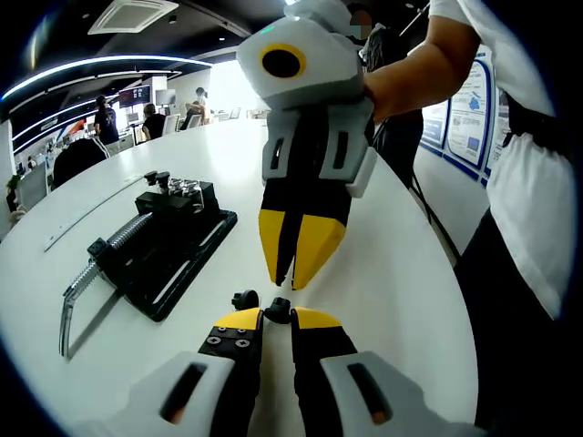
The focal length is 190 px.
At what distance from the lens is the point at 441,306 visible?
0.401 ft

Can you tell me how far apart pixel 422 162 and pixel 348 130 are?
294.6cm

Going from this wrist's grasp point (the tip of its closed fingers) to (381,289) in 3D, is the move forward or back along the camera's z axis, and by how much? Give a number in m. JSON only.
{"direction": "forward", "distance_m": 0.031}

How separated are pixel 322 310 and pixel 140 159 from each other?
67.7cm

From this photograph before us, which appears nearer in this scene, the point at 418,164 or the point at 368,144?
the point at 368,144

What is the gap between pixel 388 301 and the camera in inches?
5.30

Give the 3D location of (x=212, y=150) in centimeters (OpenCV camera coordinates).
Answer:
(-21.6, -21.4, 52.0)

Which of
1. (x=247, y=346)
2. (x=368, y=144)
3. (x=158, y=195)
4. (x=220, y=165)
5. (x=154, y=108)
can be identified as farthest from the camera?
(x=154, y=108)

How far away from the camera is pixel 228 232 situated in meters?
0.20

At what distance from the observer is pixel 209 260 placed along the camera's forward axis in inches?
6.51

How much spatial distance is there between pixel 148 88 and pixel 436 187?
4.58m

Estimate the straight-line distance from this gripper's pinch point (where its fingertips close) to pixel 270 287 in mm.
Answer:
36

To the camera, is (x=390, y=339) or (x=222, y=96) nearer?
(x=390, y=339)

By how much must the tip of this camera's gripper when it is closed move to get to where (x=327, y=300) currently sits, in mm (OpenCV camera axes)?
(29, 2, 22)

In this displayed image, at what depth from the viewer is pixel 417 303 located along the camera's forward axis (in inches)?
5.09

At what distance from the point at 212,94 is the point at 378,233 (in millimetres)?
6300

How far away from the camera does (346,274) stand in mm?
161

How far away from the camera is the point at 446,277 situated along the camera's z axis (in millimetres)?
151

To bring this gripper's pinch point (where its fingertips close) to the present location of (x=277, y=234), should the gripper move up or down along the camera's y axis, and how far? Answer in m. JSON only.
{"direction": "up", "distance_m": 0.051}

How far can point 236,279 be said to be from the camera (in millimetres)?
150

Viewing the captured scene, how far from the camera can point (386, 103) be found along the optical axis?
0.473 ft

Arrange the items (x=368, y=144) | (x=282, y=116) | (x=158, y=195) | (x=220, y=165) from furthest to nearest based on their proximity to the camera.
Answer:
(x=220, y=165), (x=158, y=195), (x=282, y=116), (x=368, y=144)

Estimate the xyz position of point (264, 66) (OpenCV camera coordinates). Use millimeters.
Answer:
(-12, -94, 88)

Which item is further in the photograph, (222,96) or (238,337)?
(222,96)

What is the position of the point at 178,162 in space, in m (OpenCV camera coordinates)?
(-0.272, -0.153, 0.424)

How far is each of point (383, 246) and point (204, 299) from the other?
185 millimetres

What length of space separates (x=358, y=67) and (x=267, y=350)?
0.18 metres
